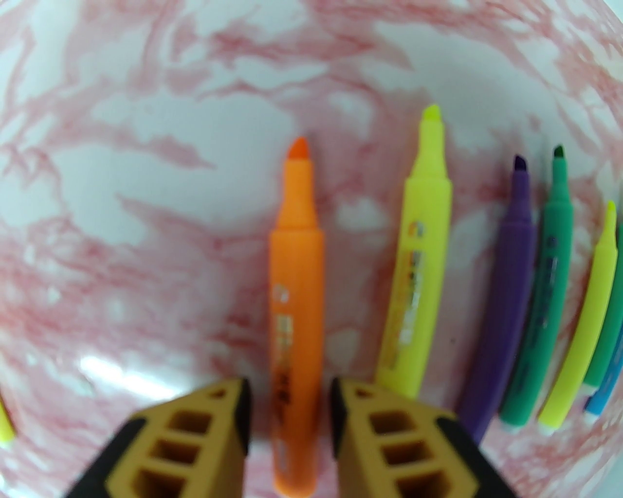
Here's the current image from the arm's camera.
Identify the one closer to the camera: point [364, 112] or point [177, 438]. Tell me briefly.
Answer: Point [177, 438] is in front.
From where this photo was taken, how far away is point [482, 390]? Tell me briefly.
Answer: Its depth is about 0.089 meters.
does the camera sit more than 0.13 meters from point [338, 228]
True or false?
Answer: False
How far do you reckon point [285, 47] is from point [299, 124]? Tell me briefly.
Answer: Approximately 0.030 meters.
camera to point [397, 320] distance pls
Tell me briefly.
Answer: Looks like 0.088 meters.
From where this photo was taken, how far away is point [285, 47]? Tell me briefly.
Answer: Point [285, 47] sits about 0.097 meters away.
